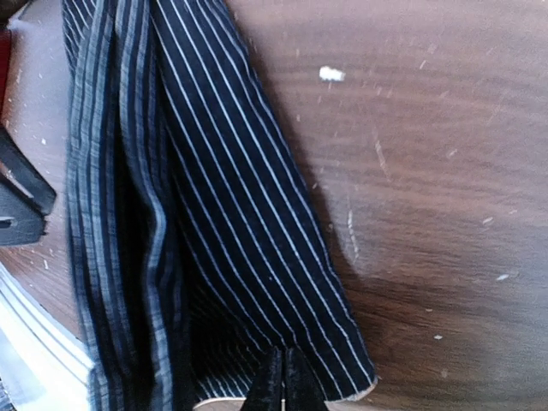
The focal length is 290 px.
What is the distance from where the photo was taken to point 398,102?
3.46 inches

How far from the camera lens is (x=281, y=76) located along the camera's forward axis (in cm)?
10.3

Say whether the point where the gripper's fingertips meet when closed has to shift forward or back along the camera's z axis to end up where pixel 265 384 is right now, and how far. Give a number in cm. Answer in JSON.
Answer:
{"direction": "back", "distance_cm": 2.4}

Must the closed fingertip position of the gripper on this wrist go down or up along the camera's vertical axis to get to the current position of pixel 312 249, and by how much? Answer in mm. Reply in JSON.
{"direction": "up", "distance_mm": 39}

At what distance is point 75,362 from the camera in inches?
7.38

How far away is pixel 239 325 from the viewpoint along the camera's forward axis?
0.107 m

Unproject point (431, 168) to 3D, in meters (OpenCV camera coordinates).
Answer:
(0.050, -0.012, 0.085)

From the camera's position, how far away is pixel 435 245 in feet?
0.283

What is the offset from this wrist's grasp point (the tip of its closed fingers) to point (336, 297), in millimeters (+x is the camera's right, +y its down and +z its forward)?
(18, -22, 4)

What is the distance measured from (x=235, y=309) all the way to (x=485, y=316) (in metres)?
0.093

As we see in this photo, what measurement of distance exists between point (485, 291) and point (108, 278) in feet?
0.424

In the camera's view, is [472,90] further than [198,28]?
No

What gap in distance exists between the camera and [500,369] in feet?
0.250

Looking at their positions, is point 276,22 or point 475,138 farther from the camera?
point 276,22

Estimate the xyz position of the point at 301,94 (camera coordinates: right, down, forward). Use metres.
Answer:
(0.009, -0.039, 0.100)

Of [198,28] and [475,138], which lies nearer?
[475,138]

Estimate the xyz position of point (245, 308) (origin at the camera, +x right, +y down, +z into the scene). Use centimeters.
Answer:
(-1.2, 3.9, 10.4)

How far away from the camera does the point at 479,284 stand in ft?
0.264

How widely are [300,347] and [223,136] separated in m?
0.082

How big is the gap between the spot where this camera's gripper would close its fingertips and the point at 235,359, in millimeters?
29

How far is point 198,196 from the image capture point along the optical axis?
4.13 inches

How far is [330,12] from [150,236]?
0.354ft

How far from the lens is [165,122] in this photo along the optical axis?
10.5 cm

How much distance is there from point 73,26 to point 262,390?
8.16 inches
